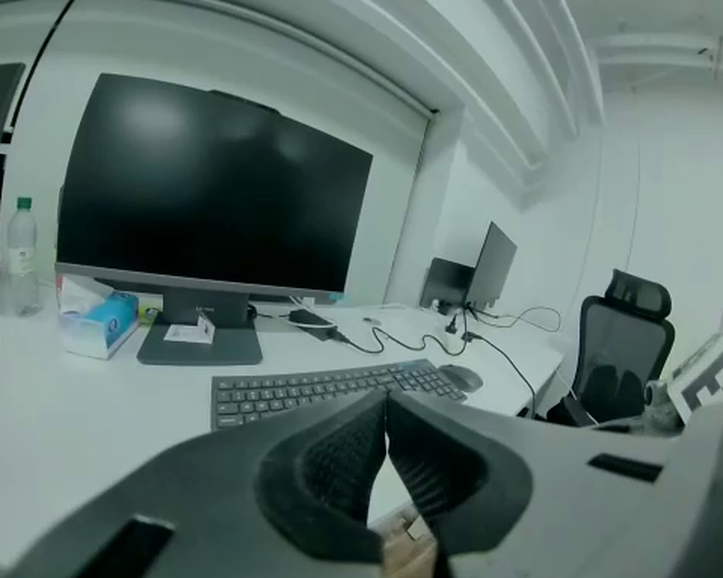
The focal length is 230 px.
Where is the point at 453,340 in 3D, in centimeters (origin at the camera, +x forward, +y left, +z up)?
(65.5, -27.9, -15.9)

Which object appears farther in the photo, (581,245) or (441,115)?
(581,245)

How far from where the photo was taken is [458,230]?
3.548 ft

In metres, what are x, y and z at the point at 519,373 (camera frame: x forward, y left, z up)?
(0.516, -0.424, -0.234)

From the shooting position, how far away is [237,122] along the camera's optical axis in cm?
30.2

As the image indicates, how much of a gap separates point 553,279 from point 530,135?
3.414 ft

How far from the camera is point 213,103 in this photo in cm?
27.2

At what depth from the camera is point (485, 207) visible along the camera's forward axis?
1.183 metres

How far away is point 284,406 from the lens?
0.922ft

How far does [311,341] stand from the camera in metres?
0.514

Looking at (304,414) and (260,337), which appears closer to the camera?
(304,414)

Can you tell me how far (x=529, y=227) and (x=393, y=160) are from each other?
4.052ft

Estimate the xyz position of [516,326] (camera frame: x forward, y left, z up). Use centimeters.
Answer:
(115.5, -90.3, -22.9)

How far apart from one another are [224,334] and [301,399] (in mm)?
236

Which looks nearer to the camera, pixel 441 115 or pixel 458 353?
pixel 458 353

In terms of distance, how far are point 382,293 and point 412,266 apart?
23.5cm

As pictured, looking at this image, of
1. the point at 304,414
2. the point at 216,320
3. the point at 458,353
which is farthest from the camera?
the point at 458,353

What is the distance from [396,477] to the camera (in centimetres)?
22.6

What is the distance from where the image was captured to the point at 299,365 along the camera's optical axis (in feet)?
1.356

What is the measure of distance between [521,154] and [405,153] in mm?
1017

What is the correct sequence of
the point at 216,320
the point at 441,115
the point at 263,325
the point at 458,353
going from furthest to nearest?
the point at 441,115 > the point at 458,353 > the point at 263,325 > the point at 216,320

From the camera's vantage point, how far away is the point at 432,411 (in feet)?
0.268

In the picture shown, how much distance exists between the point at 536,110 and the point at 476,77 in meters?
0.650
